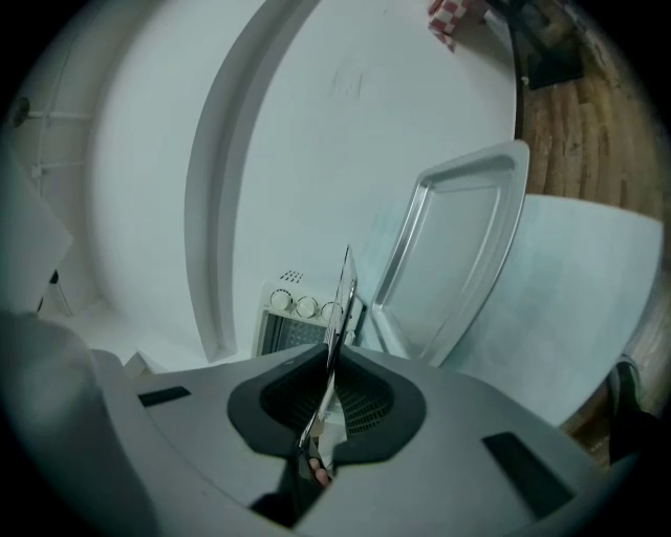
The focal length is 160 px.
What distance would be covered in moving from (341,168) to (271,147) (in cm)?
28.7

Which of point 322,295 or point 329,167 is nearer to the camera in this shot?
point 322,295

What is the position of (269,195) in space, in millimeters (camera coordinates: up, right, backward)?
(276, -259, -575)

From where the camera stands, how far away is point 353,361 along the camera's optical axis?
0.08 m

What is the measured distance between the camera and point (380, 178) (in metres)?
0.55

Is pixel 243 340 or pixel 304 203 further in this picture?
pixel 243 340

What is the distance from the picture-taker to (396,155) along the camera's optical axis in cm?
52.1

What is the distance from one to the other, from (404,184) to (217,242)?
84.6 cm

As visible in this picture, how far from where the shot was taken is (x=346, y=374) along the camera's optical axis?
0.281ft

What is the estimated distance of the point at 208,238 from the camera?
62.1 cm

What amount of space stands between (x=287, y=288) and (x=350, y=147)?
0.55m

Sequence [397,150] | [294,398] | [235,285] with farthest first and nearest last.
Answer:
[235,285] → [397,150] → [294,398]

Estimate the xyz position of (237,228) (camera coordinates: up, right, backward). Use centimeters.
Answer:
(16.0, -42.2, -61.4)

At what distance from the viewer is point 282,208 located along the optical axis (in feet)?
1.95

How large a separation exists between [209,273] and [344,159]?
81.8 cm

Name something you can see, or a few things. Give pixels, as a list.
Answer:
- tray (451,246)

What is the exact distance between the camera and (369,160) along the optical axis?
531mm

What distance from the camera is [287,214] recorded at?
60.2cm
